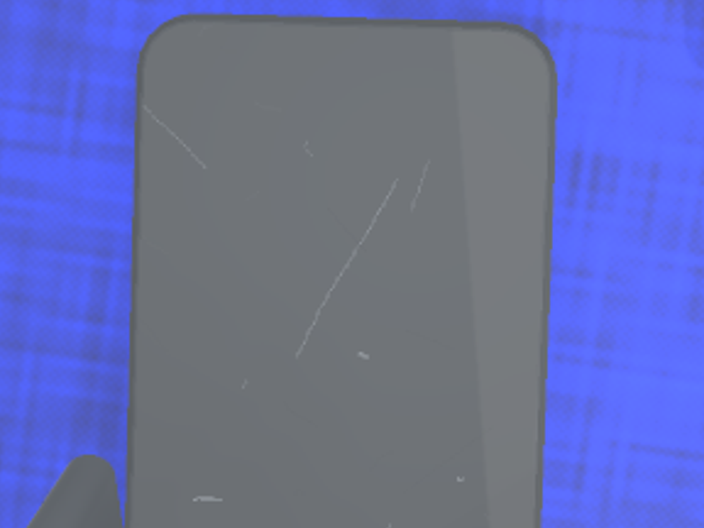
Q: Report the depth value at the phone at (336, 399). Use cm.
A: The depth is 11.5 cm.
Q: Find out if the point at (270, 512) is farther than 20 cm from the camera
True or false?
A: False.
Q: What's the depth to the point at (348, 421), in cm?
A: It's roughly 11.5 cm from the lens.
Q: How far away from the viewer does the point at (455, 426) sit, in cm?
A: Estimated at 11.4 cm.
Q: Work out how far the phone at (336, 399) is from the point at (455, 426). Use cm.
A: ~2.0 cm
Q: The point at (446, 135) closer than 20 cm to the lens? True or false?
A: True.
